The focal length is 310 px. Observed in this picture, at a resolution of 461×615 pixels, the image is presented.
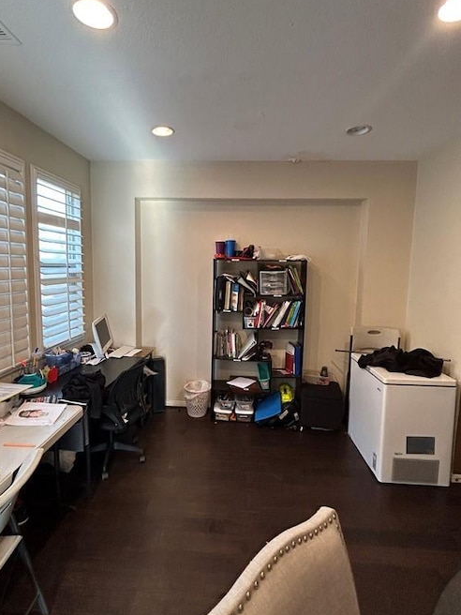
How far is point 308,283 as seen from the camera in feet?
11.2

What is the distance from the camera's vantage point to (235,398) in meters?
3.48

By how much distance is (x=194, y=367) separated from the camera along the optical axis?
3600 mm

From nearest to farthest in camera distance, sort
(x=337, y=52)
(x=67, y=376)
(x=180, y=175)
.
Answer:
(x=337, y=52)
(x=67, y=376)
(x=180, y=175)

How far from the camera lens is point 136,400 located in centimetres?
263

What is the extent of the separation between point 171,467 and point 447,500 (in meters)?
2.02

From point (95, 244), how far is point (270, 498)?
2923mm

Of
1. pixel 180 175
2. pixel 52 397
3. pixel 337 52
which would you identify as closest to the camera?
pixel 337 52

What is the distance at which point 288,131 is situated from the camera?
2.43 m

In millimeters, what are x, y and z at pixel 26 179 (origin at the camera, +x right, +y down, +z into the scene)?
(-1558, -982, 2287)

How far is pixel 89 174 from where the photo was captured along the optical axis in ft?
10.6

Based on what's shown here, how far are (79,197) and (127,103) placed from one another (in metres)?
1.35

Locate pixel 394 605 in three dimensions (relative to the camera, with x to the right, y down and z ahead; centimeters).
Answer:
(77, 141, 156)

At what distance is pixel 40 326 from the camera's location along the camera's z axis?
2.52 meters

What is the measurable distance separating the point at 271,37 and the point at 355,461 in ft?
9.84

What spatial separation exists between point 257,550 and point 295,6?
2.68m

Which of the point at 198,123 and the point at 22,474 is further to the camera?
the point at 198,123

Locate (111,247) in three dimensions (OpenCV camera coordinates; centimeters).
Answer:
(-132, -66, 335)

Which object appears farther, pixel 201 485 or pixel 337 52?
pixel 201 485

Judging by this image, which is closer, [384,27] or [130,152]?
[384,27]

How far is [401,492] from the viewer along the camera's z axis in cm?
236

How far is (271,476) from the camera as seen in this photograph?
2468 millimetres

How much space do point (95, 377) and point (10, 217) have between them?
1.28 meters
